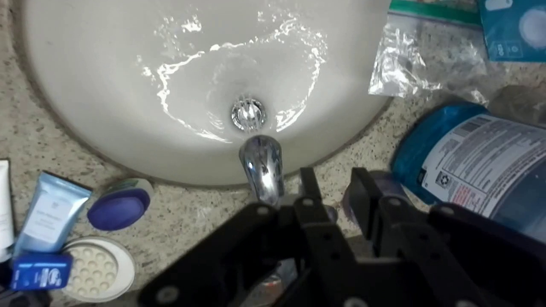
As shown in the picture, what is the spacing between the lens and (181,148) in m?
0.38

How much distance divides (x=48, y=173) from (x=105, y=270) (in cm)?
12.9

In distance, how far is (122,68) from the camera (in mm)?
341

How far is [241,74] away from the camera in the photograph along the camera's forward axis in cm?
37.2

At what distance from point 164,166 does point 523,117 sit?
41.1cm

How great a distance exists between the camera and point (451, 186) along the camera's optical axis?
0.30 metres

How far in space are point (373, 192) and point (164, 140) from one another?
0.29 meters

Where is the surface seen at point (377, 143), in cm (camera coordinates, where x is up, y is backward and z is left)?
(1.4, -38.6, -12.6)

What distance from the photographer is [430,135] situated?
1.165ft

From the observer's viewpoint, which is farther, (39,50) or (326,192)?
(326,192)

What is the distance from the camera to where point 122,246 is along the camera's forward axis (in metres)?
0.38

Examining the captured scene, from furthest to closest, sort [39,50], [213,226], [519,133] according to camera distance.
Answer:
[213,226] → [39,50] → [519,133]

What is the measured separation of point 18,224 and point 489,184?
0.48 m

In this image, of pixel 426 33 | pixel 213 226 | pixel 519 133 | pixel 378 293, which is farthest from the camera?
pixel 213 226

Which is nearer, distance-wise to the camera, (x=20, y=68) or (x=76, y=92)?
(x=20, y=68)

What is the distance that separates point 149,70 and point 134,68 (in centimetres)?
1.6

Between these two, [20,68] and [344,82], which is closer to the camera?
[20,68]

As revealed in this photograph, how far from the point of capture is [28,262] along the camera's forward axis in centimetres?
32.7

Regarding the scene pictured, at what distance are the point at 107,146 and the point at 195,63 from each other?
0.14 m

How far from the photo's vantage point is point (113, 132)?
14.02 inches

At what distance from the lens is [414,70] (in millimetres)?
358

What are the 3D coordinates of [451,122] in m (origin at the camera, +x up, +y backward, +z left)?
(0.035, -0.347, -0.195)

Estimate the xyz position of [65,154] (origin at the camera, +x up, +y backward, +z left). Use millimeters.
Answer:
(-1, -335, 224)
